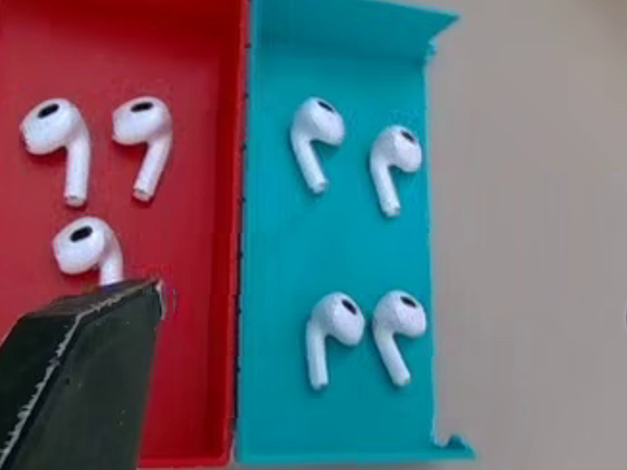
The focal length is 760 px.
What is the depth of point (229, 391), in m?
0.21
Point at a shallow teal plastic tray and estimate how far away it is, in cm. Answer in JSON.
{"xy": [351, 51], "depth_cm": 27.1}
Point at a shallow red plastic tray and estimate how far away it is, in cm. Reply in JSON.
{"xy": [99, 24], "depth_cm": 24.2}
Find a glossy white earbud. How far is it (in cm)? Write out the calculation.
Location: (52, 128)
Opposite edges: (36, 106), (88, 178)
Apparent size = √((88 − 36)² + (178 − 106)²) = 89 px
True size ≈ 2.5 cm
Distance = focal length × true size / apparent size = 760 × 2.5 / 89 = 21.3 cm
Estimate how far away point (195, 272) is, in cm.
23.7
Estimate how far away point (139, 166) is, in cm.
23.8
